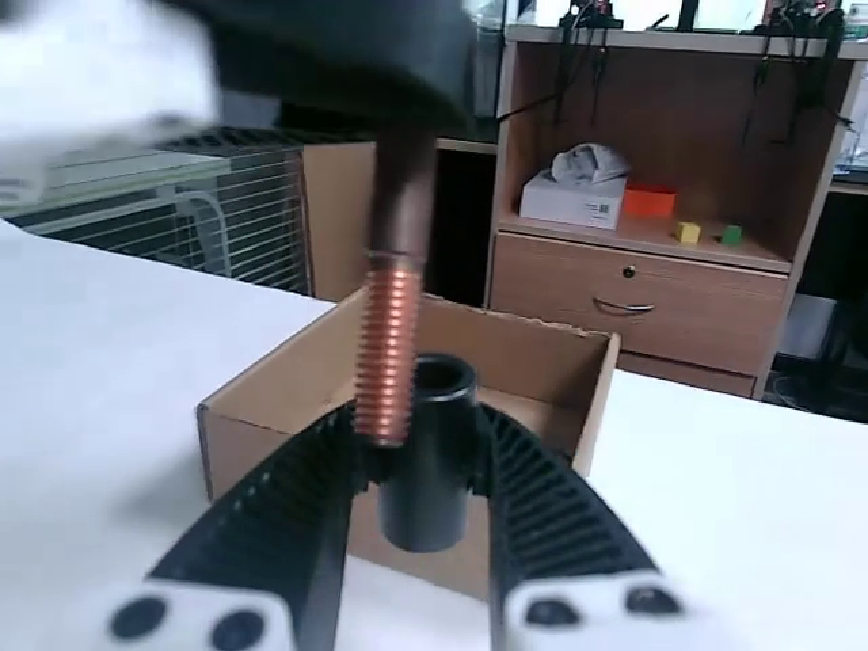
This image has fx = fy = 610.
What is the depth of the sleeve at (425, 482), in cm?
13.1
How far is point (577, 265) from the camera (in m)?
1.101
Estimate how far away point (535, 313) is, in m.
1.172
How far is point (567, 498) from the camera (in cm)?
9.9
